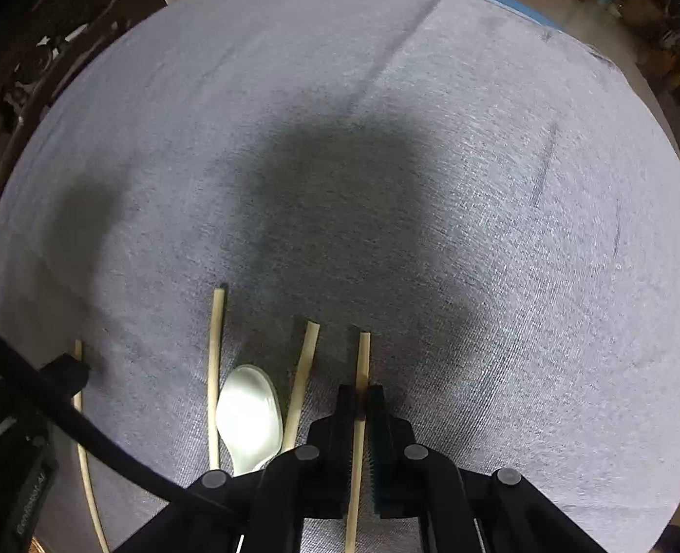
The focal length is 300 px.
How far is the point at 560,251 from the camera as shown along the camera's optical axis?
130mm

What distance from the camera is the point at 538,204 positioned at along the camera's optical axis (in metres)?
0.134

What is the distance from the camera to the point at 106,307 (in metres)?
0.133

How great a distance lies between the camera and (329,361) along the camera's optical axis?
0.410 ft

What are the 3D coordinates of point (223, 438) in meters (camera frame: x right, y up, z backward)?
(-0.051, -0.067, -0.107)

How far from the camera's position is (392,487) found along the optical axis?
6.2 cm

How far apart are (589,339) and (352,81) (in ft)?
0.656

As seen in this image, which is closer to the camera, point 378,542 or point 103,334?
point 378,542

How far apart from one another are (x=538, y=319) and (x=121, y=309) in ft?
0.723

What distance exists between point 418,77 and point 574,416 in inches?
8.60

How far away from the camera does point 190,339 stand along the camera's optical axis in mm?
128

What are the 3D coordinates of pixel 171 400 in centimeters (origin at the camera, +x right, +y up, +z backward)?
(-8.6, -5.9, -12.4)

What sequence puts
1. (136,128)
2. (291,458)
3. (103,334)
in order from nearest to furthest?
(291,458)
(103,334)
(136,128)

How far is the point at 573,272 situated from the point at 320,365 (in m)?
0.143

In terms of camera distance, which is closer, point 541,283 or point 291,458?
point 291,458

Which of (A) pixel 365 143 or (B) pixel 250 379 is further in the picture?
(A) pixel 365 143

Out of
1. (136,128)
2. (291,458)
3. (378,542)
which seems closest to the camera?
(291,458)

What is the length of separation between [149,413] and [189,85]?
20.6 centimetres

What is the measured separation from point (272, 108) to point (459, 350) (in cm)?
16.0

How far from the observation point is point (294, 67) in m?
0.153

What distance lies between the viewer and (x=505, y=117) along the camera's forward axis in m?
0.144

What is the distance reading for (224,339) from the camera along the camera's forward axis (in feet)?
0.418

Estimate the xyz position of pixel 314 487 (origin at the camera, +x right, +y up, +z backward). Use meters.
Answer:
(-0.007, -0.054, -0.064)
